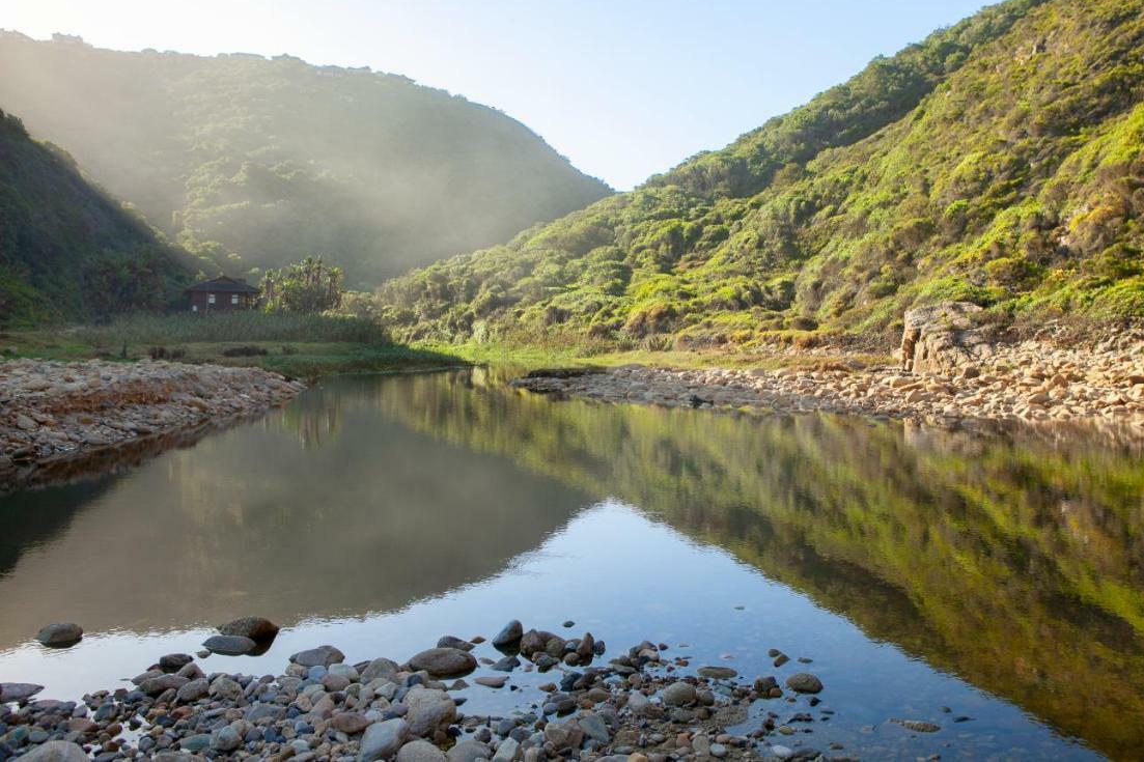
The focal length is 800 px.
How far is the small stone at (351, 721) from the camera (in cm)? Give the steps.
Edge pixels: (330, 718), (369, 724)
Physical span ≈ 32.7 cm
Apparent span = √((369 − 330)² + (724 − 718)²) = 39 px
Distance = focal length × physical span / apparent span = 800 × 32.7 / 39 = 670.8 cm
